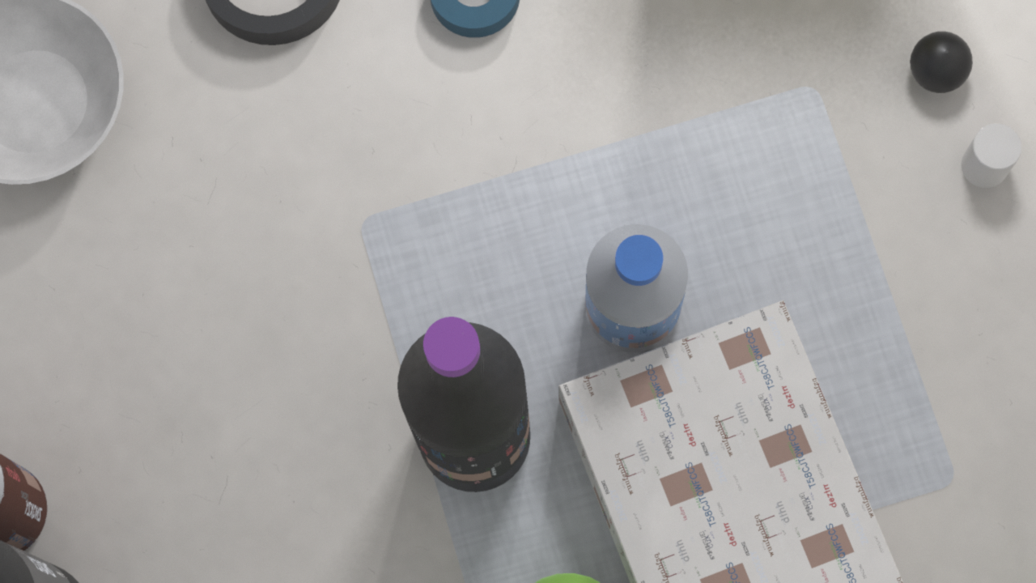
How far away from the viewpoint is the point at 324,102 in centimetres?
148.4

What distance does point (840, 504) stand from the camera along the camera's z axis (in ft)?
4.437

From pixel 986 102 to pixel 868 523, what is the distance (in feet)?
1.064

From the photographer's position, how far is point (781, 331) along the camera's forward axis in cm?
138.0

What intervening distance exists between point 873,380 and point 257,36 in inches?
19.31

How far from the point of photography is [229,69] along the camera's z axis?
4.894 feet

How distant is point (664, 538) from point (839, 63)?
370 millimetres

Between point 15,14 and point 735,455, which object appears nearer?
point 735,455

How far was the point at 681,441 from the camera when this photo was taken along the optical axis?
4.476ft

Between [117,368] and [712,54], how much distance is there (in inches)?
18.49

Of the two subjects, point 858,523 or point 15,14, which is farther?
point 15,14

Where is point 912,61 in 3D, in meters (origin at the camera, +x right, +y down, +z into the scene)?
(0.273, -0.159, 1.454)

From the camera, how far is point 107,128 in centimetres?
144.6

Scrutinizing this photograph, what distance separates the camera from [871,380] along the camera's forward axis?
1.429 meters

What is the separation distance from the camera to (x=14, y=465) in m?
1.366

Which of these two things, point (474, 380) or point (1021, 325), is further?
point (1021, 325)

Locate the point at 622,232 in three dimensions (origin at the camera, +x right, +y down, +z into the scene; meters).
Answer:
(0.067, -0.038, 1.353)
